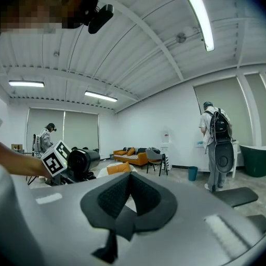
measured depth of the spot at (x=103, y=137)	433 centimetres
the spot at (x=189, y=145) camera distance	213 centimetres
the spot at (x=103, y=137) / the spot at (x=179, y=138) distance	375 centimetres
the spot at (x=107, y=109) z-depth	456 centimetres
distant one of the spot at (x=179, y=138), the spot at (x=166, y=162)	The spot at (x=179, y=138)
